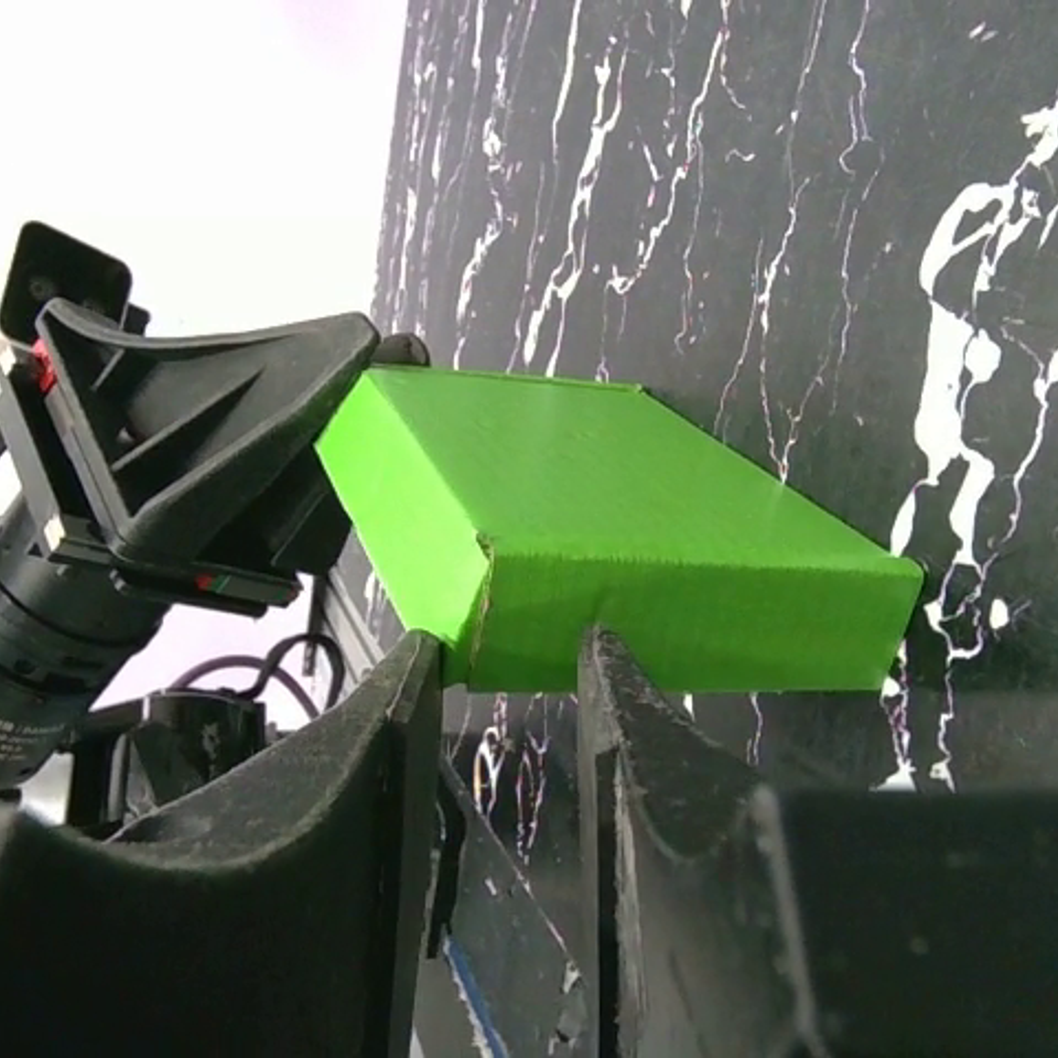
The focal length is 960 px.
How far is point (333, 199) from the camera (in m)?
0.685
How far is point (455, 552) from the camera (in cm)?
15.7
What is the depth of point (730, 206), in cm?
23.9
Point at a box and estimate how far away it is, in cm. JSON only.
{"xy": [556, 512], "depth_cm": 16.5}
